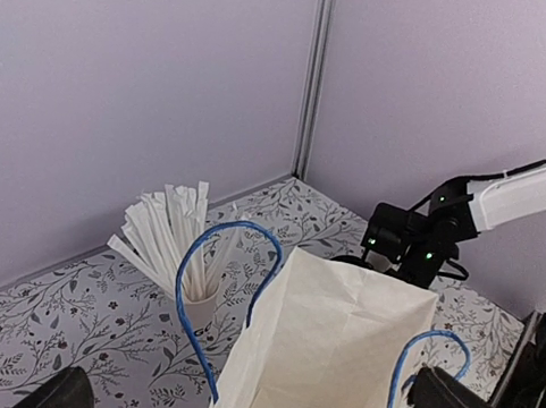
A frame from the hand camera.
depth reading for the point at [127, 326]: 58.3 centimeters
the point at [278, 45] depth from viewpoint: 83.4 centimeters
the point at [278, 45] → the point at [127, 326] length: 66.7 centimeters
the point at [423, 389] depth (from camera): 9.0 centimeters
the point at [39, 22]/the point at [211, 339] closer to camera: the point at [39, 22]
camera depth of the point at [140, 207]: 48.8 centimeters
depth reading for the point at [211, 280]: 55.6 centimeters
